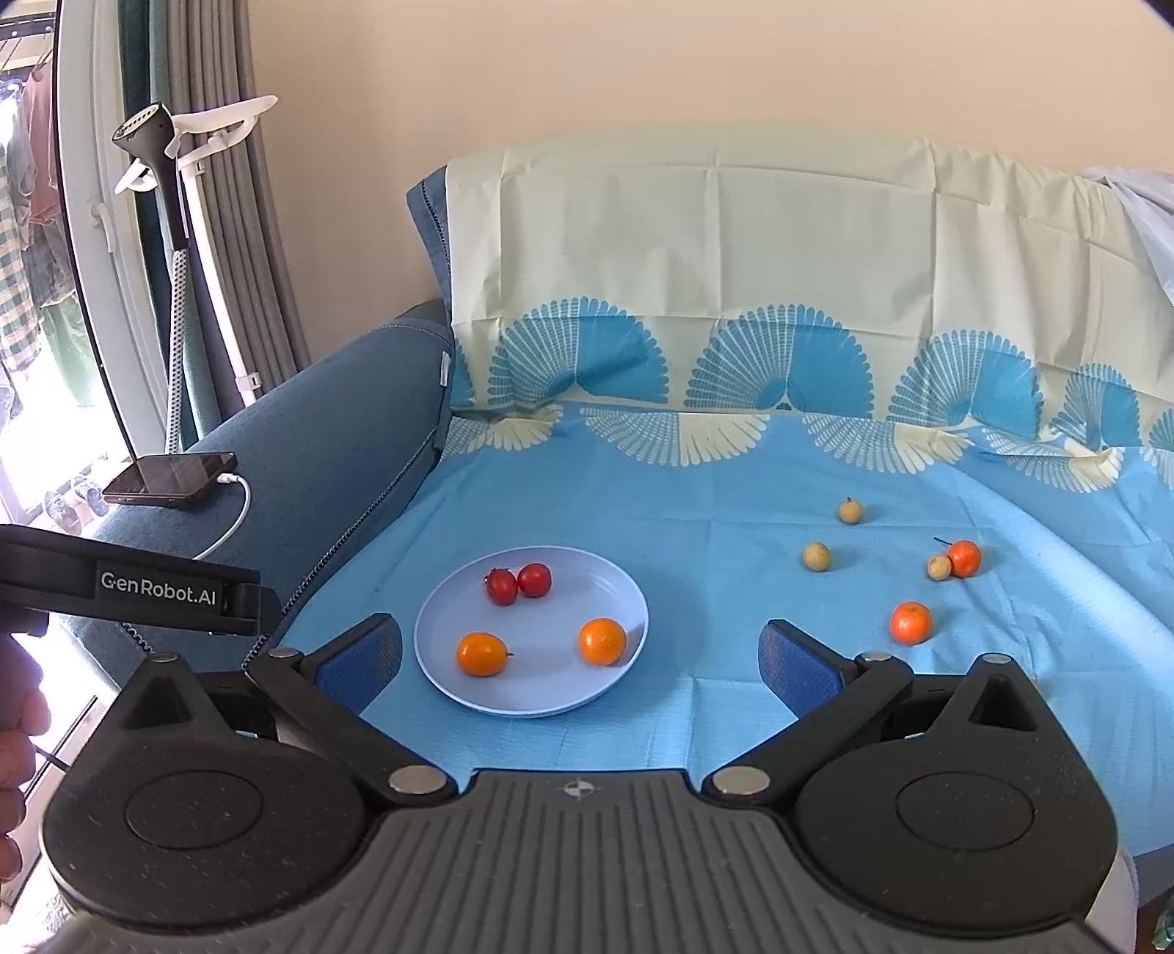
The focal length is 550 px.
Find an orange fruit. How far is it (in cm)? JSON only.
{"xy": [910, 622], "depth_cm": 39.1}
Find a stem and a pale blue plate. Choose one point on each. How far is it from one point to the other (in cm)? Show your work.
Stem: pixel (941, 541), depth ≈ 49.5 cm
Pale blue plate: pixel (439, 624), depth ≈ 46.3 cm
Gap in the image plane ≈ 51.3 cm
Depth gap = 49.5 − 46.3 = 3.2 cm
Total distance = √(gap in the image plane² + depth gap²) = √(51.3² + 3.2²) = 51.4 cm
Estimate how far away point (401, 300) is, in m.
1.001
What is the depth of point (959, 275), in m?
0.593
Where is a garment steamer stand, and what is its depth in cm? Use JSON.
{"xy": [172, 241], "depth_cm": 63.1}
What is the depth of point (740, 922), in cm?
3.6
